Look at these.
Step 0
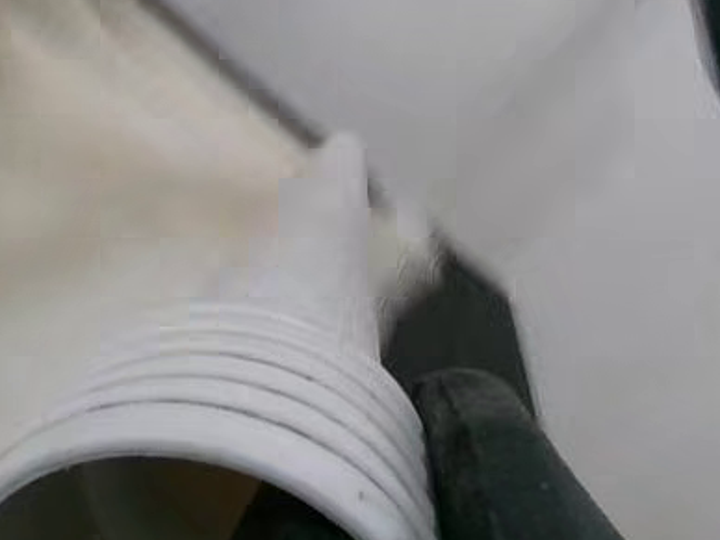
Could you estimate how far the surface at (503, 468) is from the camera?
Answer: 2.6 inches
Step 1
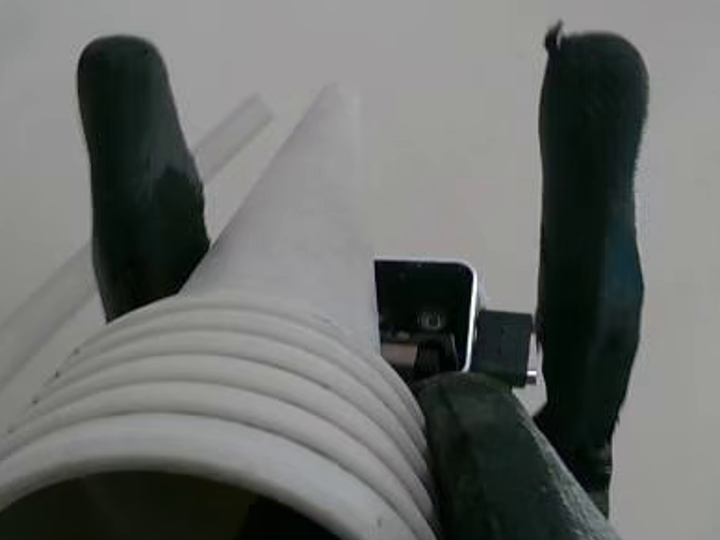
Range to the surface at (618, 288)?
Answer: 5.2 inches
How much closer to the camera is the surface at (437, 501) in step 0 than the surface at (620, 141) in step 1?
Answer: 1.9 inches
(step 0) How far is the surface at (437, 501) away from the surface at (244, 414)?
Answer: 0.8 inches
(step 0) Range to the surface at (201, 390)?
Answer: 2.4 inches
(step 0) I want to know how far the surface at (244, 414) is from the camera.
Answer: 2.4 inches
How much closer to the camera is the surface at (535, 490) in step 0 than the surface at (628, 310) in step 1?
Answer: 2.8 inches
